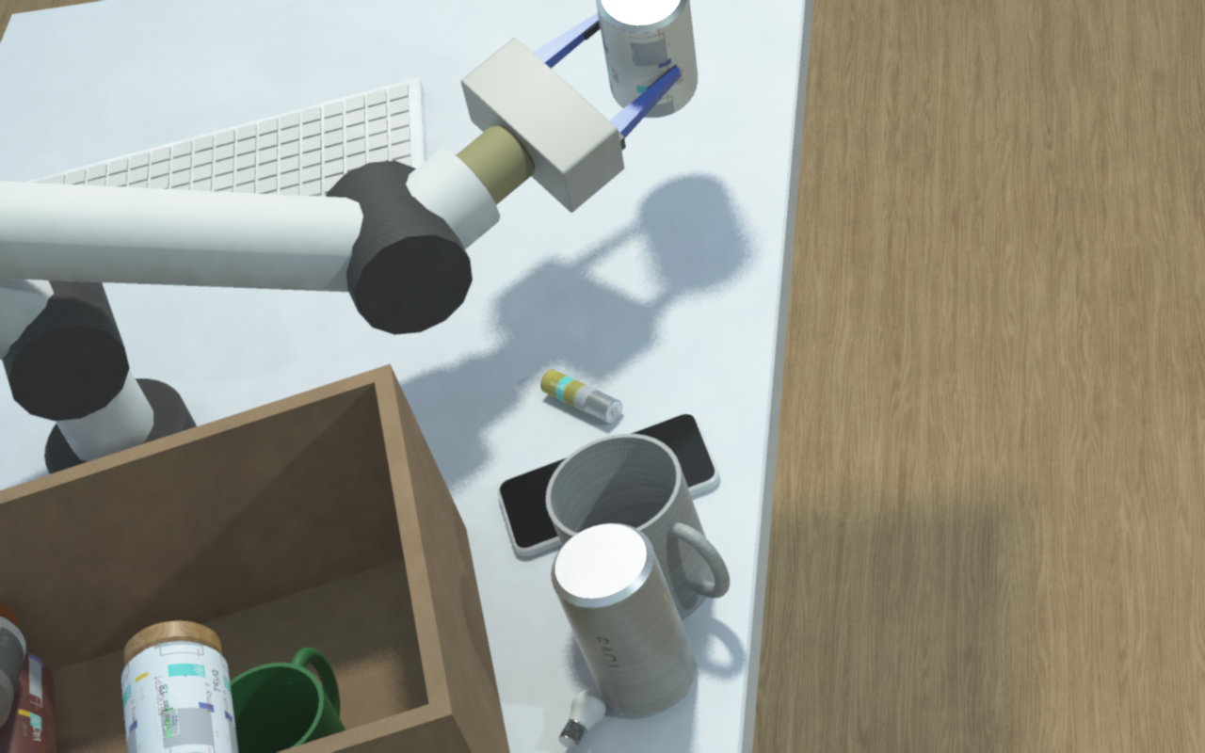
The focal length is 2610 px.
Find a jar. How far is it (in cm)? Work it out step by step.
Position in the image: (177, 691)
Endpoints: (122, 694), (229, 684)
Size in pixels = √((229 - 122)² + (694 - 684)²) = 107 px
True size ≈ 6.4 cm
Depth = focal length × true size / size in pixels = 2610 × 6.4 / 107 = 156.1 cm
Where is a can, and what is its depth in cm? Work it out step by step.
Position in the image: (649, 50)
Endpoints: (605, 61), (695, 51)
Size in pixels = √((695 - 605)² + (61 - 51)²) = 91 px
True size ≈ 6.5 cm
Depth = focal length × true size / size in pixels = 2610 × 6.5 / 91 = 186.4 cm
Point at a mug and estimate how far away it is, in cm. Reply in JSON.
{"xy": [634, 497], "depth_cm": 175.5}
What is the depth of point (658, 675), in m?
1.64
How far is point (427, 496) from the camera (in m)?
1.69
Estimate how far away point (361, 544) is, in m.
1.80
